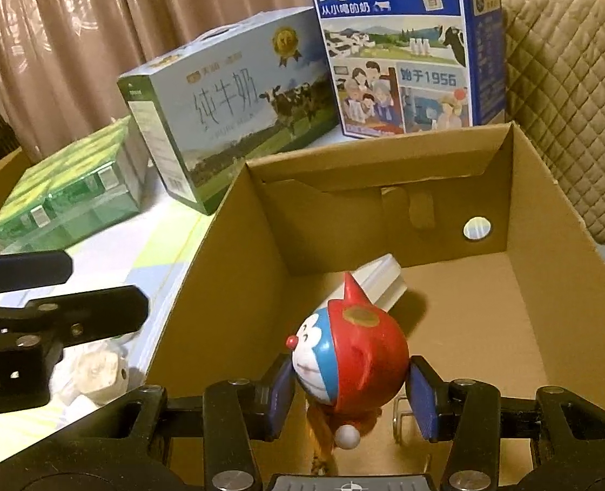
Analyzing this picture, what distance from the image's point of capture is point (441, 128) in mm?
461

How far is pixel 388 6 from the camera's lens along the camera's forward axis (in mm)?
402

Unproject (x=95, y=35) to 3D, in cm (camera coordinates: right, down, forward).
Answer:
(-84.2, -83.3, 130.0)

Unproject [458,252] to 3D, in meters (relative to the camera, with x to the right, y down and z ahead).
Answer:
(0.140, 0.006, 0.344)

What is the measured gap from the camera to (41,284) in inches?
7.35

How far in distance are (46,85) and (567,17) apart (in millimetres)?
1859

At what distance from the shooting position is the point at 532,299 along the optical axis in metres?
0.266

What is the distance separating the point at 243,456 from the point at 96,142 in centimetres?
71.3

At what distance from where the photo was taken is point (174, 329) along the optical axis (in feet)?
0.653

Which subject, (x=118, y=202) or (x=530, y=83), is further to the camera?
(x=118, y=202)

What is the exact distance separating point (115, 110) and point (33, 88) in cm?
47.1

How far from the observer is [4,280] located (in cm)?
16.5

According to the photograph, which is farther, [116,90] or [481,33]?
[116,90]

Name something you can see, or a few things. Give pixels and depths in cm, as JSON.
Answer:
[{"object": "open cardboard box", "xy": [590, 272], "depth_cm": 16.1}, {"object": "red hood", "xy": [352, 361], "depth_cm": 11.9}]

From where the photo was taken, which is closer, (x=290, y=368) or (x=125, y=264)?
(x=290, y=368)

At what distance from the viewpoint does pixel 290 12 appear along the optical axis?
20.28 inches

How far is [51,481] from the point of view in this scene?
0.049 meters

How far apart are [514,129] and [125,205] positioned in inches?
20.64
